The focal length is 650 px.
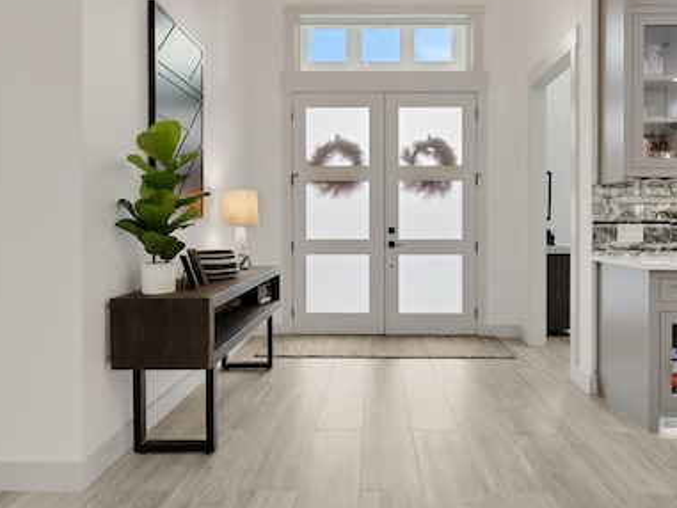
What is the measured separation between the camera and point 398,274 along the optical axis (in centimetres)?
636

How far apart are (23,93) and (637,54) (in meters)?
3.20

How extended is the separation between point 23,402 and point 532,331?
438 centimetres

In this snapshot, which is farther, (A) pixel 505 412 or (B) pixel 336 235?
(B) pixel 336 235

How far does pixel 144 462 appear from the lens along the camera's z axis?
119 inches

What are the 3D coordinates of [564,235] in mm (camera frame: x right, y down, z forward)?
(2545, -212, 7172)

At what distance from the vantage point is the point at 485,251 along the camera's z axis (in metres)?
6.25

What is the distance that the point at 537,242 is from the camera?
5927mm

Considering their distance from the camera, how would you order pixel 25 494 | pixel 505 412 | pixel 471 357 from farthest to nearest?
pixel 471 357, pixel 505 412, pixel 25 494

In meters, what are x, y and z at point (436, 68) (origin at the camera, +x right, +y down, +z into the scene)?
(0.98, -1.86, 6.40)

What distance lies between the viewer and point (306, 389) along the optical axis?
4311 mm

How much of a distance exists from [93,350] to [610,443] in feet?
8.13

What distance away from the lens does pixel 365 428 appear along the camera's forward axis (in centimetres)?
345

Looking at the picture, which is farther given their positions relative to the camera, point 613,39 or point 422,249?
point 422,249

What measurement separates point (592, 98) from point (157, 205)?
279cm

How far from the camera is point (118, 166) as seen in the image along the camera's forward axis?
3053 millimetres

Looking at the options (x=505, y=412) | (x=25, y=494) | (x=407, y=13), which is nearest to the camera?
(x=25, y=494)

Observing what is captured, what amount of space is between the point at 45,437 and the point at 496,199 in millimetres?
4629

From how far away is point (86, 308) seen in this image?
8.92 feet

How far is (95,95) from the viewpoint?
9.13 feet

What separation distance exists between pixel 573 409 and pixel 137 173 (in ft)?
9.13

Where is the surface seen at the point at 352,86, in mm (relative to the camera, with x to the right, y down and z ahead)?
(144, -1644, 6296)
